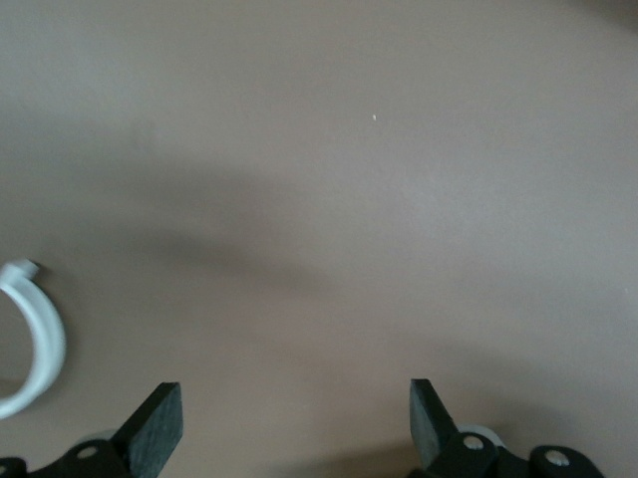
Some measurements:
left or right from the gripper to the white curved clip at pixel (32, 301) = Left
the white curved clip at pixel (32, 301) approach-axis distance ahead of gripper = 8.0 in
